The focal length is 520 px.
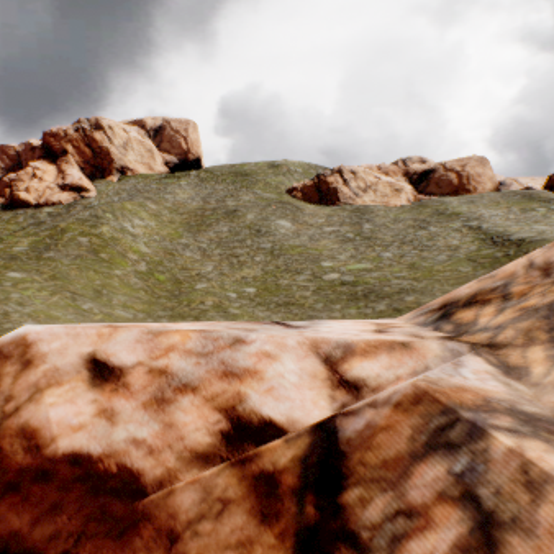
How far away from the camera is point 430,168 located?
68.1 m

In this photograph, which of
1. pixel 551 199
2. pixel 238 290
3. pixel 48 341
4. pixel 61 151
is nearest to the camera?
pixel 48 341

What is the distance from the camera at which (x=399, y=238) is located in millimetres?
44710

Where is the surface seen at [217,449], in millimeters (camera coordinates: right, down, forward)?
(-507, 1438, 4316)

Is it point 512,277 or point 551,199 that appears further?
point 551,199

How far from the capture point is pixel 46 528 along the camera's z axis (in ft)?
12.5

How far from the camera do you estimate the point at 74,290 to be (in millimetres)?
29603

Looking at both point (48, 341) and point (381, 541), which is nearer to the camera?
point (381, 541)

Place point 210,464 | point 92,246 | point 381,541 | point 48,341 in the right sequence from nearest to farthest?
point 381,541, point 210,464, point 48,341, point 92,246

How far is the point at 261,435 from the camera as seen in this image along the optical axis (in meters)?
4.46

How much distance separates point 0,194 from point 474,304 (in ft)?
261

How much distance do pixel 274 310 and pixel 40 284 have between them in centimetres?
1340

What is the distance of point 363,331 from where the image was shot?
587 cm

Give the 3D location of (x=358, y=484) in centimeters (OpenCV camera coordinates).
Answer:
(55, 143, 364)

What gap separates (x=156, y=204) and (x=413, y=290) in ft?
135

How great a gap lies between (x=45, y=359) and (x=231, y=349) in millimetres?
1694

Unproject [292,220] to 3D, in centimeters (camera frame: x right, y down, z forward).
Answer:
(147, -587, 5494)

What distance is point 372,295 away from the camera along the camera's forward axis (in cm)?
3090

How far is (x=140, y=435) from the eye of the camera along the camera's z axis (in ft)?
14.1

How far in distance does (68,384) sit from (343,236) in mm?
44418

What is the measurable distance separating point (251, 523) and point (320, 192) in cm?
6492

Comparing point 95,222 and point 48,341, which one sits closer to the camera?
point 48,341

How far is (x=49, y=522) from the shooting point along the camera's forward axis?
3.82 m
